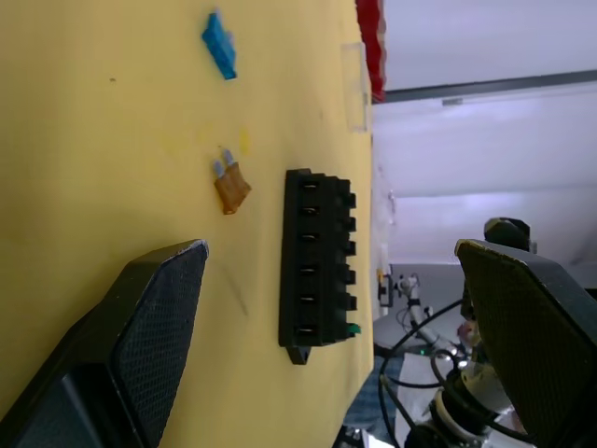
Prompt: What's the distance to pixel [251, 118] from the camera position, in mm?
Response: 149

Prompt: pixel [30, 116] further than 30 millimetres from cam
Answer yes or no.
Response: Yes

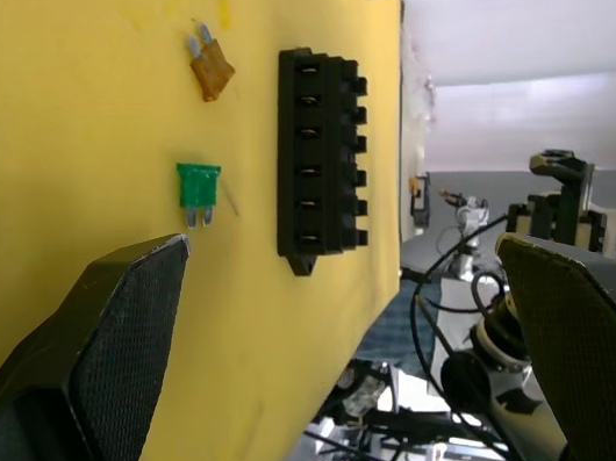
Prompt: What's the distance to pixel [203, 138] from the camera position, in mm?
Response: 135

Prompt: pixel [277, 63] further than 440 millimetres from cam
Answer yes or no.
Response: No

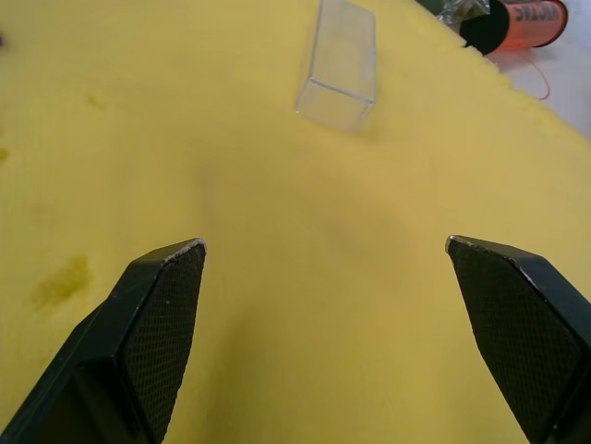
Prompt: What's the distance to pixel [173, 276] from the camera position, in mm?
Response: 76

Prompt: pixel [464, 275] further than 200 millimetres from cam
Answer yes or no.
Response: No

